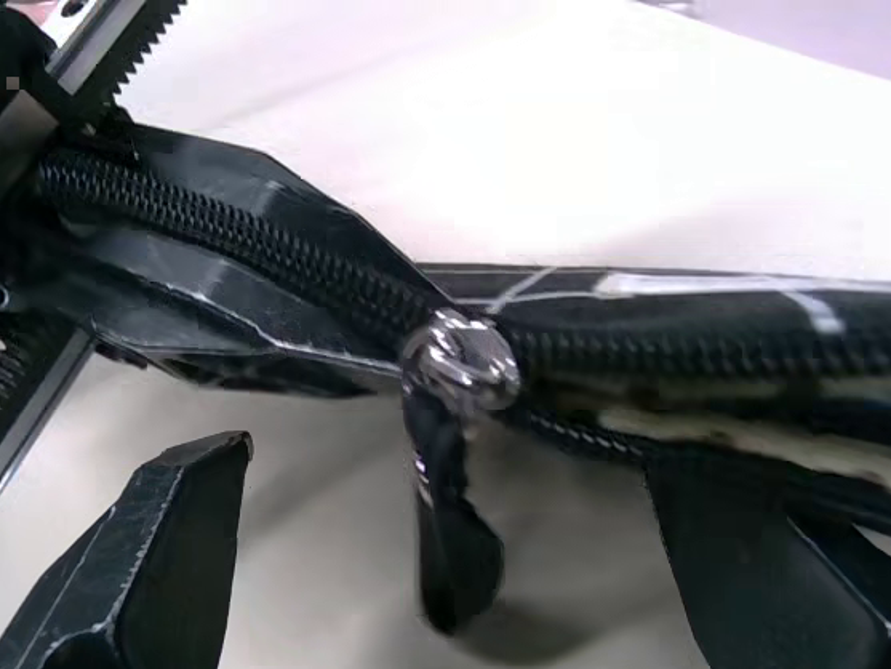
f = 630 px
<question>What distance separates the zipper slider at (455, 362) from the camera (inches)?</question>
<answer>2.7 inches</answer>
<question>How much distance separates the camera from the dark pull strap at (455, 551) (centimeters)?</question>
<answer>8.9 centimeters</answer>
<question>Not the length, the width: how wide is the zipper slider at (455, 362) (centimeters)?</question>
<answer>1.3 centimeters</answer>
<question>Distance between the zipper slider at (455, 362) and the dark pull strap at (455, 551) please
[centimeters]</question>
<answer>3.4 centimeters</answer>
